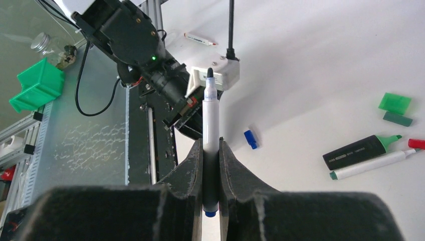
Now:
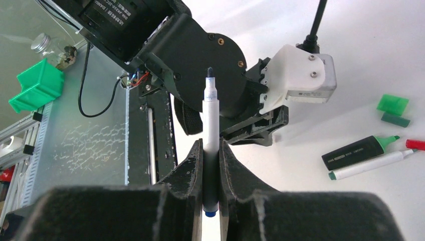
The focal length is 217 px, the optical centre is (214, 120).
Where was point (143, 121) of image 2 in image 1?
[143, 121]
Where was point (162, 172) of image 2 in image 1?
[162, 172]
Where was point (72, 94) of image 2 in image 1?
[72, 93]
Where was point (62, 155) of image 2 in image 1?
[63, 155]
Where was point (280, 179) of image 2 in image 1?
[280, 179]
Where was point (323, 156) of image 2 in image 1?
[324, 156]
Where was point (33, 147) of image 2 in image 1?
[34, 147]
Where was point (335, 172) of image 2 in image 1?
[336, 172]
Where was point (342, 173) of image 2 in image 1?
[343, 173]
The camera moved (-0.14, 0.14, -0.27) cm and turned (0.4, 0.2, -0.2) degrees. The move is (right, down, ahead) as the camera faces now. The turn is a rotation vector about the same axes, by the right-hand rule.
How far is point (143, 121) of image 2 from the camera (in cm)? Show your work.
In image 1: (143, 121)
Lens distortion: small
With the camera's turn undone = (143, 121) rotated by (-0.4, -0.2, 0.2) degrees = (142, 122)
Disparity in x = 142 − 143 = -1 px, too small to triangulate
Depth by eye ≈ 51.2 cm
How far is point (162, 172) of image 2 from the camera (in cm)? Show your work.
In image 1: (162, 172)
Lens distortion: small
With the camera's turn undone = (162, 172) rotated by (-0.4, -0.2, 0.2) degrees = (161, 173)
Disparity in x = 161 − 162 = -1 px, too small to triangulate
Depth by eye ≈ 43.6 cm
